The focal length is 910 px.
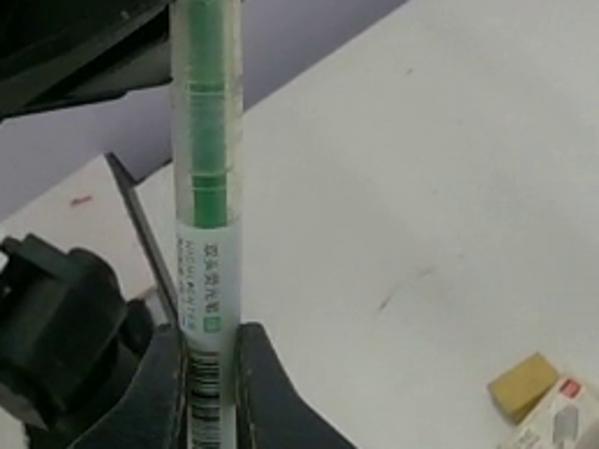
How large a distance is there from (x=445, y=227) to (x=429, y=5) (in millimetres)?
242

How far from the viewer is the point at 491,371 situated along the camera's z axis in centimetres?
49.1

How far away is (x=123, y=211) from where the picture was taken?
0.722m

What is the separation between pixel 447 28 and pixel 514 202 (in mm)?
200

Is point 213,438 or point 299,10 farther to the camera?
point 299,10

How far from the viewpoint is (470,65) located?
0.663 metres

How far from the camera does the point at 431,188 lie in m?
0.600

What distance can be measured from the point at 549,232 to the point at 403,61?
22.2 cm

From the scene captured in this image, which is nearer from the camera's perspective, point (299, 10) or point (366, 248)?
point (366, 248)

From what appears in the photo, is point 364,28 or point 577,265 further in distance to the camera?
point 364,28

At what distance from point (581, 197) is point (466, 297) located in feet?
0.294

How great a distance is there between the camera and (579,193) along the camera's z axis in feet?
1.788

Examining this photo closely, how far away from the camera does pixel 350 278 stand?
1.904 ft

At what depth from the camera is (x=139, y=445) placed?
0.093 metres

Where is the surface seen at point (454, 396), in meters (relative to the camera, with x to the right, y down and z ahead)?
(0.081, 0.091, 0.489)

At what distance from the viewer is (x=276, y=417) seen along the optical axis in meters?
0.102

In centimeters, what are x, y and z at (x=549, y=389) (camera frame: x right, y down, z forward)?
(12.1, 8.1, 45.7)

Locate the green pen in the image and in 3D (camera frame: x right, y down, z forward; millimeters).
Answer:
(202,109), at (-13, -15, 121)
